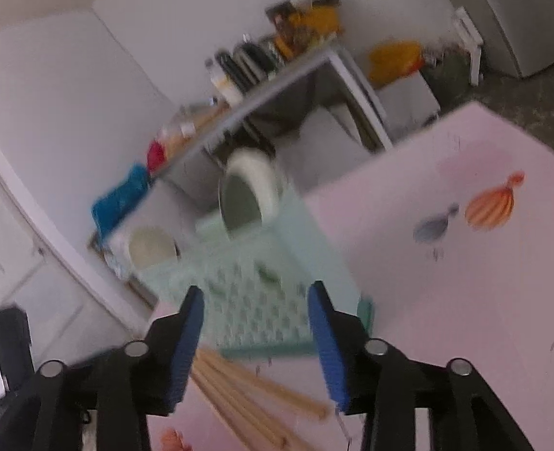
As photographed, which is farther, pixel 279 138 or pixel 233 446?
pixel 279 138

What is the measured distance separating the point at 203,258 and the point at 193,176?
6.678ft

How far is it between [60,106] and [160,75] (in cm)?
104.5

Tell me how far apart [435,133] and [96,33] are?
3.017 metres

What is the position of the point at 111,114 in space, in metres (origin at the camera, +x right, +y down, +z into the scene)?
(-1.276, -0.863, 1.936)

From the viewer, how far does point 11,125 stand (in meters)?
1.238

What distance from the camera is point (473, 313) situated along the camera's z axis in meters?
0.182

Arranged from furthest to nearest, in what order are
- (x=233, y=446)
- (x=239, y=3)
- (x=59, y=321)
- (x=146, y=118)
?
1. (x=146, y=118)
2. (x=239, y=3)
3. (x=59, y=321)
4. (x=233, y=446)

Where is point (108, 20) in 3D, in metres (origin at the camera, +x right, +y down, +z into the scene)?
(-1.615, -2.032, 2.059)

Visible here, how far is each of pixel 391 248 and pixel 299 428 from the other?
203mm

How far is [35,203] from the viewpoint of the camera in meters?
1.305

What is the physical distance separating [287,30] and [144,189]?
1.046m

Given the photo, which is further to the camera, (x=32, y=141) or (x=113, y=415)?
(x=32, y=141)

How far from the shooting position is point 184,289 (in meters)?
0.244

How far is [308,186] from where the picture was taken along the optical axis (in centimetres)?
160.0

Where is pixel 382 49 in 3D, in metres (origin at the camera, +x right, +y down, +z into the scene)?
(0.751, -1.199, 1.700)

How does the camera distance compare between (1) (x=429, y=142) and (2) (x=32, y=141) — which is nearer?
(1) (x=429, y=142)

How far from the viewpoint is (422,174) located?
37.4 centimetres

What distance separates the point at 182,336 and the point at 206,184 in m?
2.175

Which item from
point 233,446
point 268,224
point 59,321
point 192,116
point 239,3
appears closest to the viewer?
point 268,224

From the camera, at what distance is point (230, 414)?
0.243m

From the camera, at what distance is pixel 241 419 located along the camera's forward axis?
0.763ft

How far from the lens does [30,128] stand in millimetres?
1355
